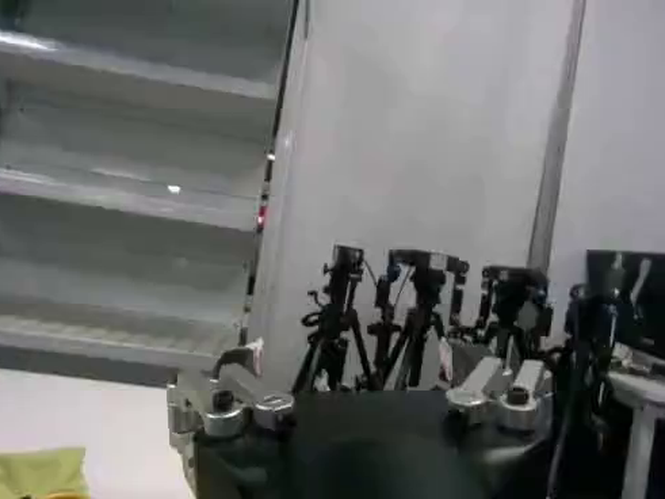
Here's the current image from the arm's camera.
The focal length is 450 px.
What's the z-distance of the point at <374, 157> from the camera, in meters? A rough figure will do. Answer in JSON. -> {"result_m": 1.77}
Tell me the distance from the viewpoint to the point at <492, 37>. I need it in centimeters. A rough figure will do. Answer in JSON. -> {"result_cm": 183}
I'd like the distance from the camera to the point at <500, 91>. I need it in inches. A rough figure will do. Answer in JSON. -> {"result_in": 72}
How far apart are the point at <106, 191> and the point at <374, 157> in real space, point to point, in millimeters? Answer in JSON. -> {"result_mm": 1001}
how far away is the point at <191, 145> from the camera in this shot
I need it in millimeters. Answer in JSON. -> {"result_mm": 1525}
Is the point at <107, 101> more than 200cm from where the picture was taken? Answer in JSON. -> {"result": false}
